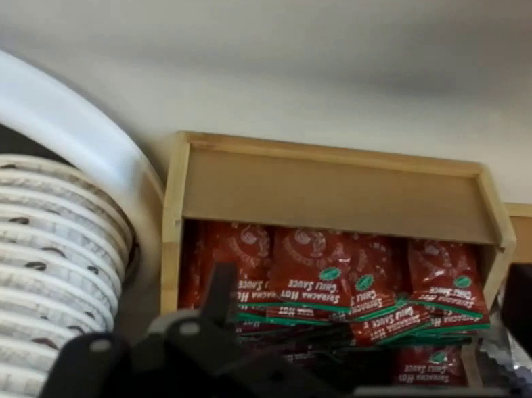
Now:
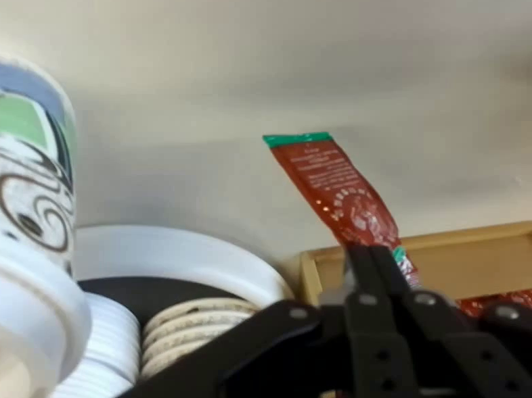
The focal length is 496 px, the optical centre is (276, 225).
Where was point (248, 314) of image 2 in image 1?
[84, 191]
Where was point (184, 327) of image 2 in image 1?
out of view
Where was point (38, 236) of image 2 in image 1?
out of view
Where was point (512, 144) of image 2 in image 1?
[476, 41]
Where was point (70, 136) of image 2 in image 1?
out of view
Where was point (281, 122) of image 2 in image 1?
out of view
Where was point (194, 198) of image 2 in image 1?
[19, 4]
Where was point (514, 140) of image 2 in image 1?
[479, 35]
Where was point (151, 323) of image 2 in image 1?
out of view
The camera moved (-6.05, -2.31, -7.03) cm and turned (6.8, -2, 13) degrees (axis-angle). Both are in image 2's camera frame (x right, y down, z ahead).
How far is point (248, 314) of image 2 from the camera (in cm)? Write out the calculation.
In image 1: (84, 191)
Lens distortion: small
Corrected for the turn = (84, 191) rotated by (-6.8, 2, -13) degrees = (107, 291)
Disparity in x = 107 − 248 = -141 px
Pixels from centre = 107 − 276 = -169 px
Depth = (focal length × move right − pixels from centre × move ahead) / disparity = (496 × (-6.05) − (-169) × (-7.03)) / (-141) = (-3000.8 − 1188.07) / (-141) = -4188.87 / (-141) = 29.7 cm
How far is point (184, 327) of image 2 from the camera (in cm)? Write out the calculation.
In image 1: out of view, so can't triangulate
Depth ≈ 28.6 cm
